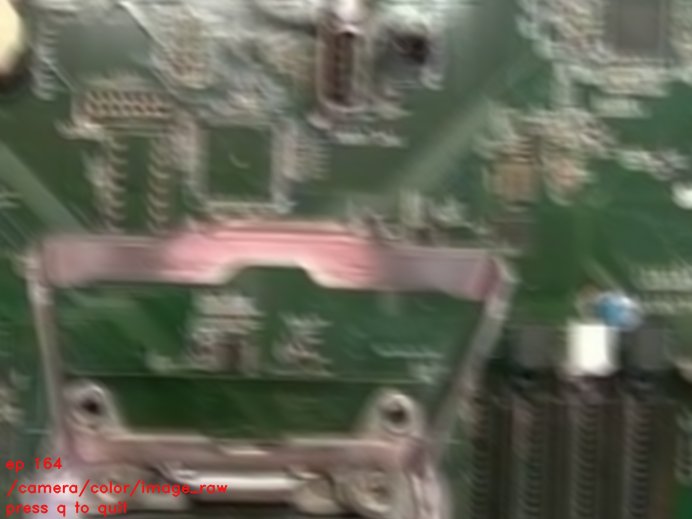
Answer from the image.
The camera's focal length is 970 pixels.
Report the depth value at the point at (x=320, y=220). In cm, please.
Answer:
~18.1 cm
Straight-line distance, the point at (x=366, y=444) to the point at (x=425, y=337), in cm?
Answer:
~2.3 cm
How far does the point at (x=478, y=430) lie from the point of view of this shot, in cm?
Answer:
~18.2 cm
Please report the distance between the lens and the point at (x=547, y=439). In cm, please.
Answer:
~18.1 cm
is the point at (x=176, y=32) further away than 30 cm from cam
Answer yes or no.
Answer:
No
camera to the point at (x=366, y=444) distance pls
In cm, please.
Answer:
~17.4 cm
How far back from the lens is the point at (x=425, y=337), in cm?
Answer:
~18.1 cm
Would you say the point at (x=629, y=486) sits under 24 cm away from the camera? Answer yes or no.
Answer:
Yes
